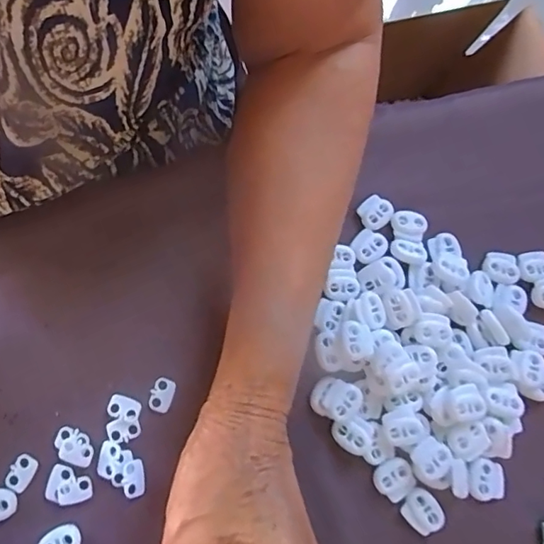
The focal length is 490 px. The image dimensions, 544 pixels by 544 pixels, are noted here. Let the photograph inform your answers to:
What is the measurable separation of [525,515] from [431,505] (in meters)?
0.055

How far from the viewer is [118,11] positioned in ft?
0.573

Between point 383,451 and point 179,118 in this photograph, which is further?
point 179,118

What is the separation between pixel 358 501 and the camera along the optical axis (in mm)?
301

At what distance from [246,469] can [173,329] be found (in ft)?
0.318

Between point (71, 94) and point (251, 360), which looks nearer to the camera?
point (71, 94)

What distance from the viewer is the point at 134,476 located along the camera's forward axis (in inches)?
10.91

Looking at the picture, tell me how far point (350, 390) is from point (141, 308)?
0.131m

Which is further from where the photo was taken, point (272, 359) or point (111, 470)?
point (111, 470)

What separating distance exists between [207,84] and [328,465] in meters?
0.265

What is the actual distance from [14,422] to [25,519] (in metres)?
0.050

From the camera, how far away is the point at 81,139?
0.248 m

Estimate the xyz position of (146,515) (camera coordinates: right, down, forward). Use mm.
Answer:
(-70, 131, 275)

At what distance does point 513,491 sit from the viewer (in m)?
0.315

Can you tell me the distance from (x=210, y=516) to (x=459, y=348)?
0.583ft

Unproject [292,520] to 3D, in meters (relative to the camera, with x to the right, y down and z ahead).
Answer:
(0.006, 0.106, 0.229)

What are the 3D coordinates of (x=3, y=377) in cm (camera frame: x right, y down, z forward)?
(-15.8, 6.2, 27.4)

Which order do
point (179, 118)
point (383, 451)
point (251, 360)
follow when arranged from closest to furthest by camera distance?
point (251, 360) → point (383, 451) → point (179, 118)

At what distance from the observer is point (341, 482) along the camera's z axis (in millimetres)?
300

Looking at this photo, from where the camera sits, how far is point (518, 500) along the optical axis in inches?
12.44

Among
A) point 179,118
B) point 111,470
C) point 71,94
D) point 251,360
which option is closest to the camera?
point 71,94

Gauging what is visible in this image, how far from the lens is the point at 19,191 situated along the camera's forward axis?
24.4cm

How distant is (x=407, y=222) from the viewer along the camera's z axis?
33.2cm
